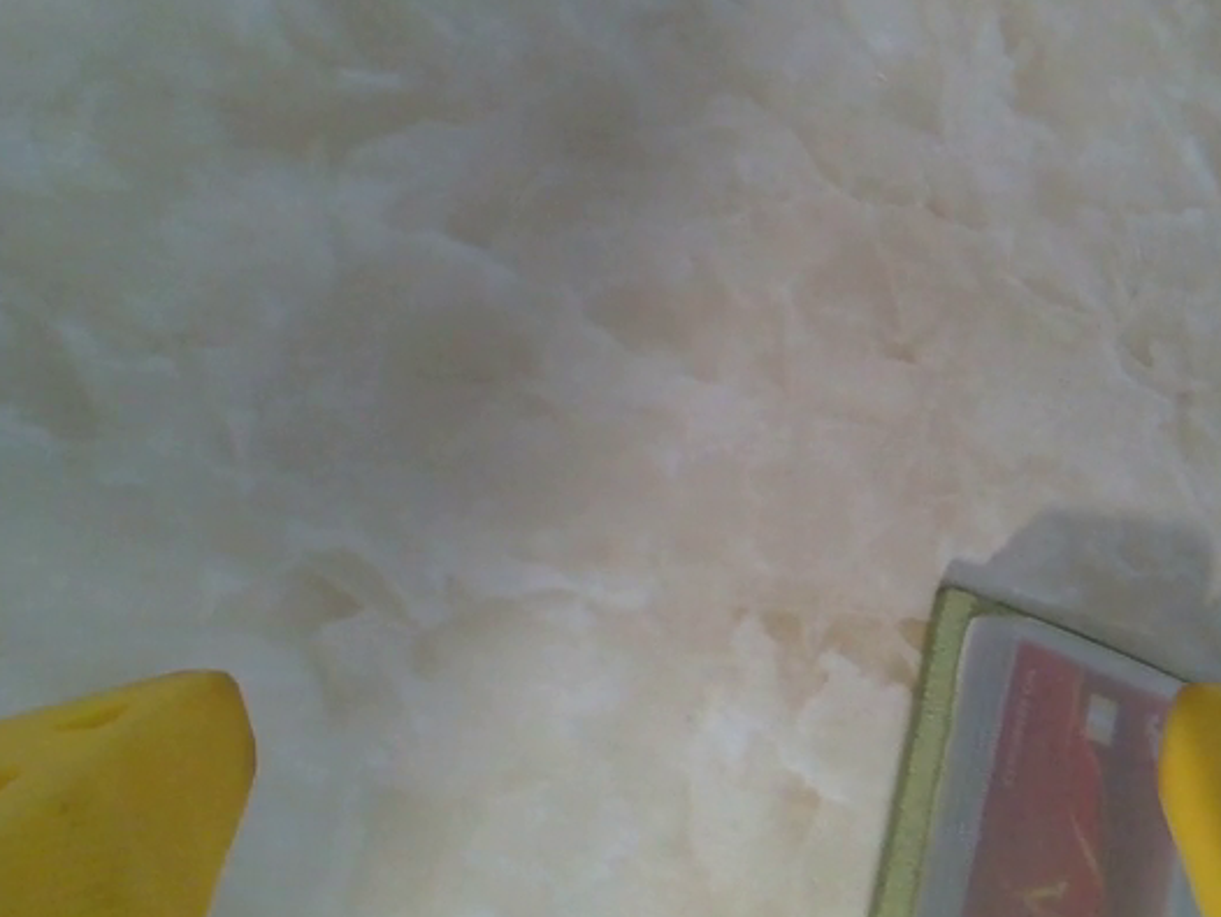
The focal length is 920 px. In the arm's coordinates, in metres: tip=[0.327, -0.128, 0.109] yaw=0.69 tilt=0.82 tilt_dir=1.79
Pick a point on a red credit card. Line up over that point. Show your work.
Red credit card: at (1075, 860)
Spot straight below the gripper: (490, 679)
Error right in the picture ≈ 0.135 m
Error up in the picture ≈ -0.043 m
Picture right, in the arm's axes = (cos(yaw), sin(yaw)) = (cos(0.69), sin(0.69)) = (0.771, 0.637)
Picture up, in the arm's axes = (-sin(yaw), cos(yaw)) = (-0.637, 0.771)
Move = error right × picture right + error up × picture up = 0.135 × (0.771, 0.637) + (-0.043) × (-0.637, 0.771) = (0.131, 0.053) m
New position = tip + move = (0.327, -0.128) + (0.131, 0.053) = (0.458, -0.075) m
Length of the move = √(0.131² + 0.053²) = 0.141 m
Lined up to begin with (within 0.02 m)? 0.141 ≥ 0.02, so no
